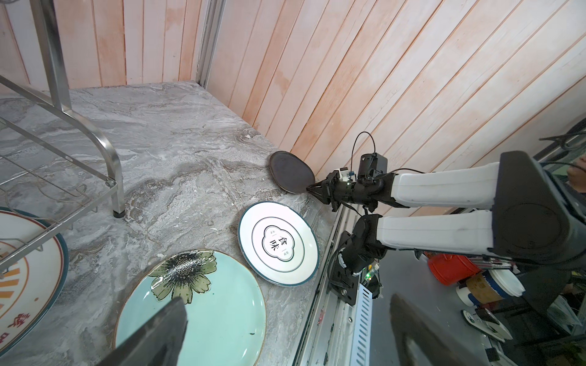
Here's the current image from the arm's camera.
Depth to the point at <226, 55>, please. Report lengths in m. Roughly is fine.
approximately 0.75 meters
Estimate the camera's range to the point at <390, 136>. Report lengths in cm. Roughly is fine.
approximately 67 centimeters
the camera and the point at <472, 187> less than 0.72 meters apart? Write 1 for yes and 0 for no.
1
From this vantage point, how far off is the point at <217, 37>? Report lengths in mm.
approximately 735 millimeters
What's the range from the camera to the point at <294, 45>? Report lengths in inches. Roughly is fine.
approximately 26 inches
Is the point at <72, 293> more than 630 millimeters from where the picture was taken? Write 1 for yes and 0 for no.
0
